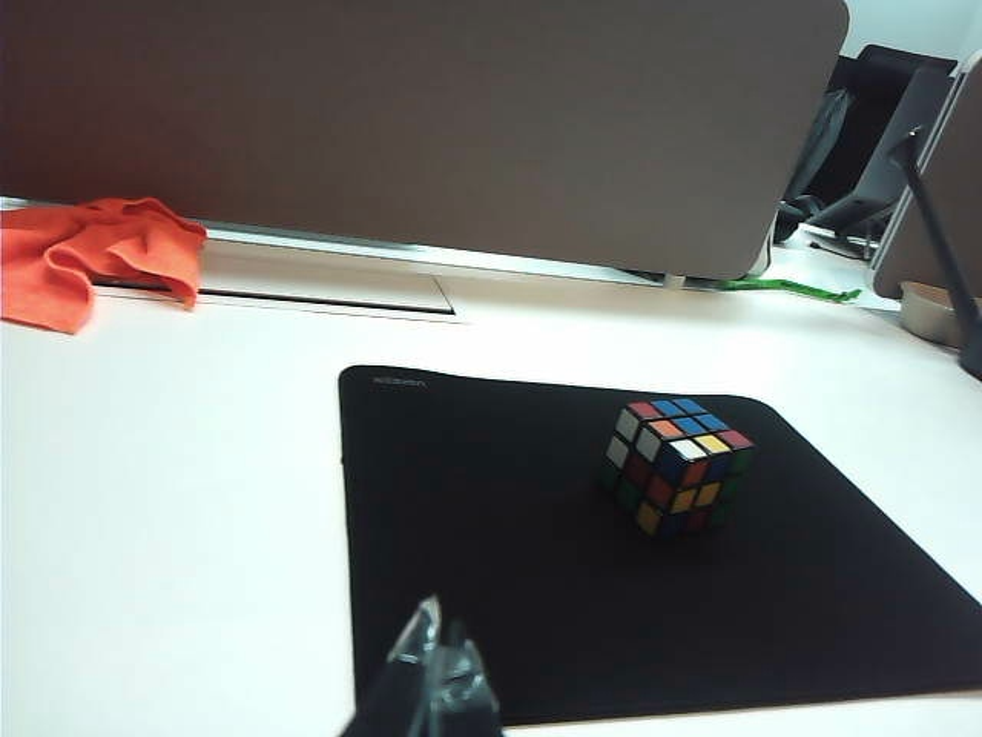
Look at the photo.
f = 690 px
| width across the cube | 0.079m. |
| the cube depth estimate | 0.379m. |
